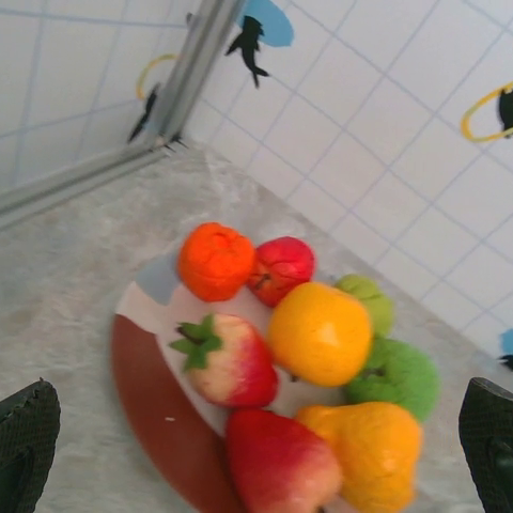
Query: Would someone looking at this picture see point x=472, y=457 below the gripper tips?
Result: Yes
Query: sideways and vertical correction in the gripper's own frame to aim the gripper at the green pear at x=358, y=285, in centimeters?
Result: 9.1 cm to the right, 12.1 cm down
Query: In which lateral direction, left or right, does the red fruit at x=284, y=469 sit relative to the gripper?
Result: Right
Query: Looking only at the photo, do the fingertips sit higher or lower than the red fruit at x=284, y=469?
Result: Higher
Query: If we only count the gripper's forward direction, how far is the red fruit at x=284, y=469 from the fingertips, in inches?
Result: Around 3.1 in
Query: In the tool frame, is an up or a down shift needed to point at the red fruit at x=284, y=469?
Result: Down
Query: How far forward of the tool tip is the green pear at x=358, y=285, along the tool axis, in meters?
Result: Around 0.252 m
